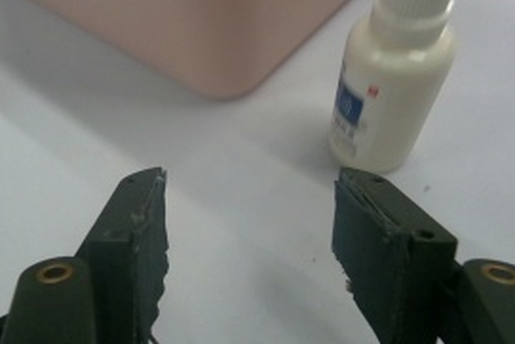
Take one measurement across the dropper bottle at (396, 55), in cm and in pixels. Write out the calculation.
True size ≈ 3.0 cm
Edges: (349, 40), (448, 73)
Apparent size = sqrt((448 - 349)^2 + (73 - 40)^2) = 104 px
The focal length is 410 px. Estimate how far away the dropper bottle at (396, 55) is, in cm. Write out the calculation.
Distance = focal length * true size / apparent size = 410 * 3.0 / 104 = 11.8 cm
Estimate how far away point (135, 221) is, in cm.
7.5
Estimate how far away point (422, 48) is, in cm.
11.4
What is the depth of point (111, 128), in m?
0.18
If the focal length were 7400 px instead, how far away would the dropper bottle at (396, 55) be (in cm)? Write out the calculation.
Distance = focal length * true size / apparent size = 7400 * 3.0 / 104 = 213.5 cm
